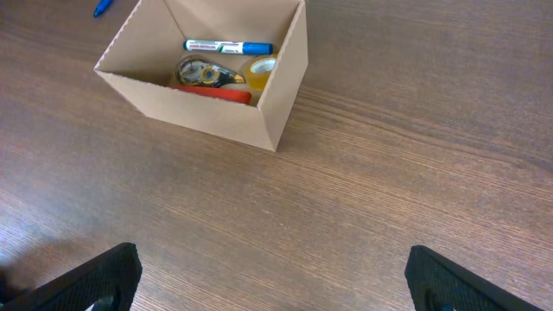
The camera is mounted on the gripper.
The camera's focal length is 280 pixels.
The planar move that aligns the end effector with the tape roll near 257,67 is 23 millimeters left and 23 millimeters up.
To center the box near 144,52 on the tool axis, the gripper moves 162 millimeters left and 43 millimeters up.
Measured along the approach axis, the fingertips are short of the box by 293 millimeters.
